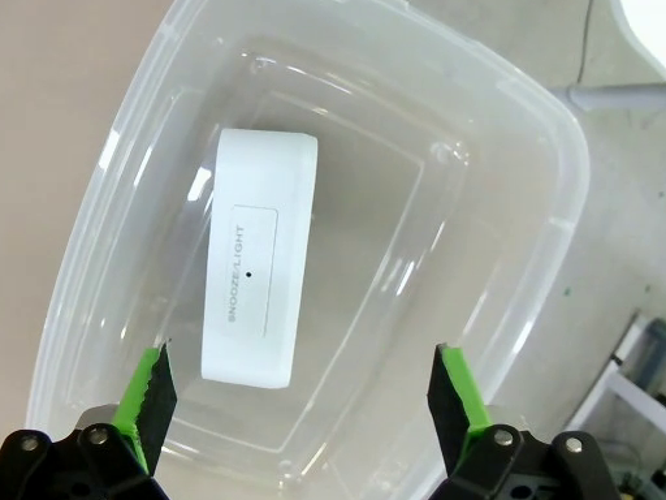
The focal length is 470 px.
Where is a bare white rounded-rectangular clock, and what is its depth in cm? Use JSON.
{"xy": [258, 272], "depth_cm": 22.5}
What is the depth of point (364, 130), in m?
0.285
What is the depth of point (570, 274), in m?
1.318
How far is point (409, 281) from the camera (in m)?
0.307
